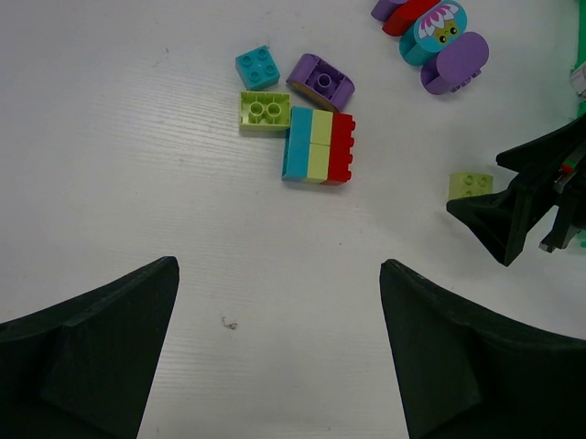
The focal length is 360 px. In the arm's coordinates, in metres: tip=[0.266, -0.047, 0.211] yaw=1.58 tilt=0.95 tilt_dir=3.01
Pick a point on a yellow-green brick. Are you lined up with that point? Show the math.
Yellow-green brick: pixel (322, 118)
Spot straight below the gripper: (245, 254)
Offset right in the image ~ 0.066 m
Offset up in the image ~ 0.124 m
Image right, in the arm's axes = (cos(yaw), sin(yaw)) = (cos(1.58), sin(1.58)) = (-0.009, 1.000)
Image up, in the arm's axes = (-sin(yaw), cos(yaw)) = (-1.000, -0.009)
Move = offset right * image right + offset up * image up = 0.066 * (-0.009, 1.000) + 0.124 * (-1.000, -0.009) = (-0.125, 0.065) m
New position = tip + move = (0.266, -0.047) + (-0.125, 0.065) = (0.141, 0.018) m
Length of the move = sqrt((-0.125)**2 + 0.065**2) = 0.141 m
Lined up (within 0.02 m)? 0.141 >= 0.02, so no
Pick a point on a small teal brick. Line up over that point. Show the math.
Small teal brick: pixel (257, 69)
Spot straight below the gripper: (245, 254)
Offset right in the image ~ 0.008 m
Offset up in the image ~ 0.171 m
Image right, in the arm's axes = (cos(yaw), sin(yaw)) = (cos(1.58), sin(1.58)) = (-0.009, 1.000)
Image up, in the arm's axes = (-sin(yaw), cos(yaw)) = (-1.000, -0.009)
Move = offset right * image right + offset up * image up = 0.008 * (-0.009, 1.000) + 0.171 * (-1.000, -0.009) = (-0.171, 0.006) m
New position = tip + move = (0.266, -0.047) + (-0.171, 0.006) = (0.095, -0.041) m
Length of the move = sqrt((-0.171)**2 + 0.006**2) = 0.171 m
Lined up before the move (within 0.02 m)? 0.171 >= 0.02, so no
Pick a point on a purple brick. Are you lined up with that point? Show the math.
Purple brick: pixel (314, 78)
Spot straight below the gripper: (245, 254)
Offset right in the image ~ 0.063 m
Offset up in the image ~ 0.168 m
Image right, in the arm's axes = (cos(yaw), sin(yaw)) = (cos(1.58), sin(1.58)) = (-0.009, 1.000)
Image up, in the arm's axes = (-sin(yaw), cos(yaw)) = (-1.000, -0.009)
Move = offset right * image right + offset up * image up = 0.063 * (-0.009, 1.000) + 0.168 * (-1.000, -0.009) = (-0.169, 0.061) m
New position = tip + move = (0.266, -0.047) + (-0.169, 0.061) = (0.097, 0.014) m
Length of the move = sqrt((-0.169)**2 + 0.061**2) = 0.180 m
Lined up (within 0.02 m)? 0.180 >= 0.02, so no
